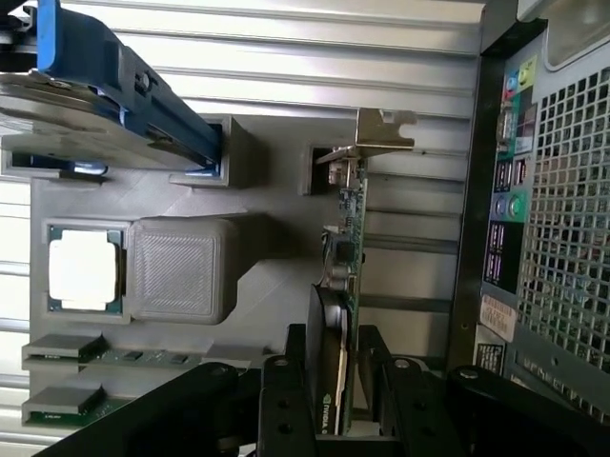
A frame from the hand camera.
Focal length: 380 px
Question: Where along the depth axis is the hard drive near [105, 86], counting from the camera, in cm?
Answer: 9.1 centimeters

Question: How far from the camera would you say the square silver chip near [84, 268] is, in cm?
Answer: 23.2 centimeters

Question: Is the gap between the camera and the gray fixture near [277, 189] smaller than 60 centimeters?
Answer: yes

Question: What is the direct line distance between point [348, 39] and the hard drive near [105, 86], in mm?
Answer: 188 millimeters

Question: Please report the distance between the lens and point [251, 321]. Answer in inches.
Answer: 9.6 inches

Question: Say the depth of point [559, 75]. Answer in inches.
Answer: 6.6 inches

